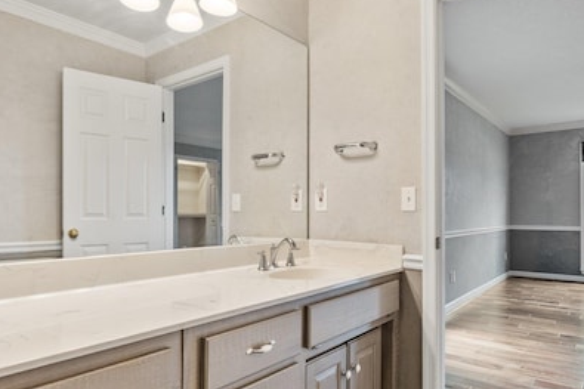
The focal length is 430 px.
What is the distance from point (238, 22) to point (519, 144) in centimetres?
645

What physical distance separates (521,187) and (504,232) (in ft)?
2.76

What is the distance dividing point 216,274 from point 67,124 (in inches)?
33.8

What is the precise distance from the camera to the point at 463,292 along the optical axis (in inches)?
198

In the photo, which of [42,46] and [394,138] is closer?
[42,46]

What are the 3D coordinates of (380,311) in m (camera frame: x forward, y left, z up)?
(1.92, -0.40, -0.53)

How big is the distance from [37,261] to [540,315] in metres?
4.70

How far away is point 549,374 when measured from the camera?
283cm

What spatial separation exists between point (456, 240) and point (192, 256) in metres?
3.76

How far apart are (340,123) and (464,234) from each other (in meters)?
3.37

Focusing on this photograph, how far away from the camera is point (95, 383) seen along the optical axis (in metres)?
0.87

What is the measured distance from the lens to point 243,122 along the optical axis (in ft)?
7.01

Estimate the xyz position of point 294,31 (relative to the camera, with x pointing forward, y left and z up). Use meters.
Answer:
(2.41, -0.01, 0.90)

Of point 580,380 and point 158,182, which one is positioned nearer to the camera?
point 158,182

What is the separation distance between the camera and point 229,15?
2.02 m

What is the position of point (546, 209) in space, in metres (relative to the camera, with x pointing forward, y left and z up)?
(6.94, -3.99, -0.25)

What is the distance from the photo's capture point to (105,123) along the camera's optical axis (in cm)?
149

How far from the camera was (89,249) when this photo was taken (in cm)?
144

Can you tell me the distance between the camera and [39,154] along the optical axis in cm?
130

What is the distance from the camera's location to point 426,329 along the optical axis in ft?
6.62

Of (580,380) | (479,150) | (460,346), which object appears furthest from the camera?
(479,150)

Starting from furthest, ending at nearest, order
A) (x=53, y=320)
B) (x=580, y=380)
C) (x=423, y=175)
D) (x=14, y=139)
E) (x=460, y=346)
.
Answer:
(x=460, y=346) > (x=580, y=380) > (x=423, y=175) > (x=14, y=139) > (x=53, y=320)

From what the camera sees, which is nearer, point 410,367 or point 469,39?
point 410,367
